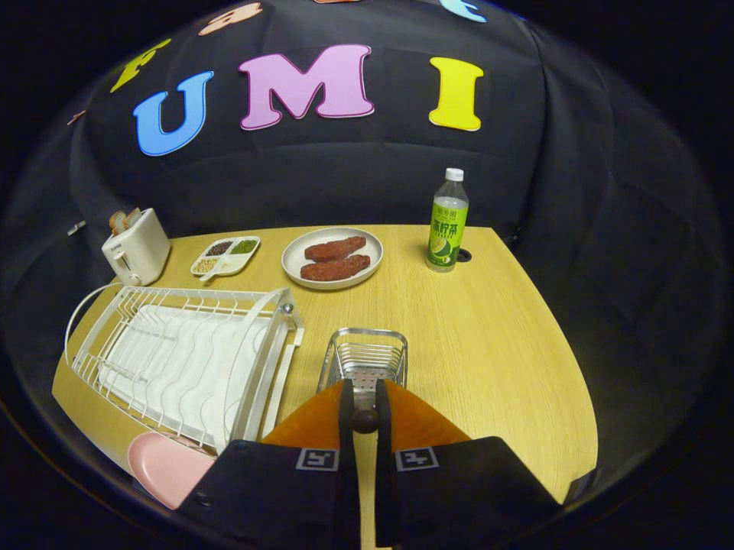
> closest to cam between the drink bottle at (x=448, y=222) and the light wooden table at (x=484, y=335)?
the light wooden table
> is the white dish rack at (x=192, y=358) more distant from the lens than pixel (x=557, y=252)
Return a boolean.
false
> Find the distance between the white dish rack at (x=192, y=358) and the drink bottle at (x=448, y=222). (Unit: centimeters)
~46.8 cm
